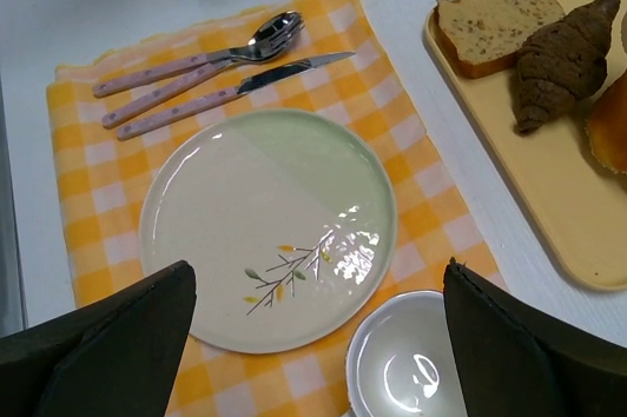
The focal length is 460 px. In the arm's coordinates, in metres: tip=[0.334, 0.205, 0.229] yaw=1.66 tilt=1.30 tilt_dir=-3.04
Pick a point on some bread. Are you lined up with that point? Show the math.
Bread: pixel (483, 26)
Going straight down, the gripper lands at: (342, 358)
Offset right in the image ≈ 0.128 m
Offset up in the image ≈ 0.289 m
Image right, in the arm's axes = (cos(yaw), sin(yaw)) = (cos(1.66), sin(1.66)) = (-0.089, 0.996)
Image up, in the arm's axes = (-sin(yaw), cos(yaw)) = (-0.996, -0.089)
Move = offset right × image right + offset up × image up = 0.128 × (-0.089, 0.996) + 0.289 × (-0.996, -0.089) = (-0.299, 0.102) m
Goal = tip + move = (0.334, 0.205) + (-0.299, 0.102) = (0.035, 0.307) m
Distance to move = √((-0.299)² + 0.102²) = 0.316 m
Lined up (within 0.02 m)? 0.316 ≥ 0.02, so no
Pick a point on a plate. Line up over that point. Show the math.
Plate: pixel (276, 203)
Going straight down, the gripper lands at: (342, 358)
Offset right in the image ≈ -0.056 m
Offset up in the image ≈ 0.125 m
Image right, in the arm's axes = (cos(yaw), sin(yaw)) = (cos(1.66), sin(1.66)) = (-0.089, 0.996)
Image up, in the arm's axes = (-sin(yaw), cos(yaw)) = (-0.996, -0.089)
Move = offset right × image right + offset up × image up = -0.056 × (-0.089, 0.996) + 0.125 × (-0.996, -0.089) = (-0.120, -0.067) m
Goal = tip + move = (0.334, 0.205) + (-0.120, -0.067) = (0.214, 0.138) m
Distance to move = √((-0.120)² + (-0.067)²) = 0.137 m
Lined up before the move (within 0.02 m)? 0.137 ≥ 0.02, so no
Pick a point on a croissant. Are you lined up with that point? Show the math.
Croissant: pixel (562, 68)
Going straight down, the gripper lands at: (342, 358)
Offset right in the image ≈ 0.179 m
Offset up in the image ≈ 0.221 m
Image right, in the arm's axes = (cos(yaw), sin(yaw)) = (cos(1.66), sin(1.66)) = (-0.089, 0.996)
Image up, in the arm's axes = (-sin(yaw), cos(yaw)) = (-0.996, -0.089)
Move = offset right × image right + offset up × image up = 0.179 × (-0.089, 0.996) + 0.221 × (-0.996, -0.089) = (-0.236, 0.159) m
Goal = tip + move = (0.334, 0.205) + (-0.236, 0.159) = (0.098, 0.364) m
Distance to move = √((-0.236)² + 0.159²) = 0.285 m
Lined up (within 0.02 m)? 0.285 ≥ 0.02, so no
